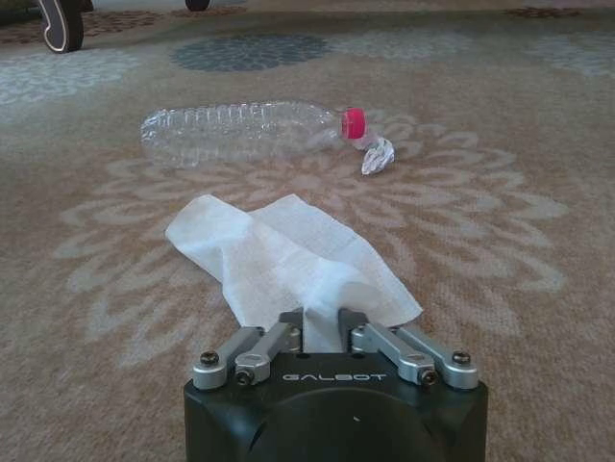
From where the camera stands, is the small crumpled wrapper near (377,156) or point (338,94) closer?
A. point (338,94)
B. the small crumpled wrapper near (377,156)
B
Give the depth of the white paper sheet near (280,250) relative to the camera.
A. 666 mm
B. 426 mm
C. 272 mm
C
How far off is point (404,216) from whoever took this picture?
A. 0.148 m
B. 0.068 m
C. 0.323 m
C
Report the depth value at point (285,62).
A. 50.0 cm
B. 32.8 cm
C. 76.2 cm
C
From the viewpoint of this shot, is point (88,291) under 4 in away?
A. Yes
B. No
B
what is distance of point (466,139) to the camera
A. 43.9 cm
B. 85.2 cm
A
